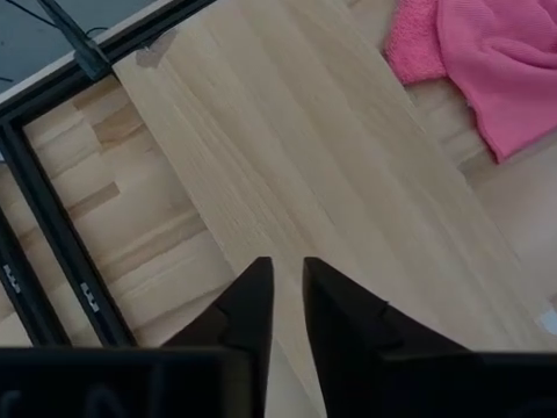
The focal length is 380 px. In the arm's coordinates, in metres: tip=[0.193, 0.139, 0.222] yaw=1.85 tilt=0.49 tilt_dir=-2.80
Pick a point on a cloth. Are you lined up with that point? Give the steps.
Cloth: pixel (412, 45)
Where the gripper would land: (275, 270)
Offset right in the picture ≈ 0.124 m
Offset up in the picture ≈ 0.201 m
Picture right, in the arm's axes = (cos(yaw), sin(yaw)) = (cos(1.85), sin(1.85)) = (-0.276, 0.961)
Picture up, in the arm's axes = (-sin(yaw), cos(yaw)) = (-0.961, -0.276)
Move = offset right × picture right + offset up × picture up = 0.124 × (-0.276, 0.961) + 0.201 × (-0.961, -0.276) = (-0.227, 0.064) m
New position = tip + move = (0.193, 0.139) + (-0.227, 0.064) = (-0.034, 0.203) m
Length of the move = √((-0.227)² + 0.064²) = 0.236 m
Lined up (within 0.02 m)? 0.236 ≥ 0.02, so no
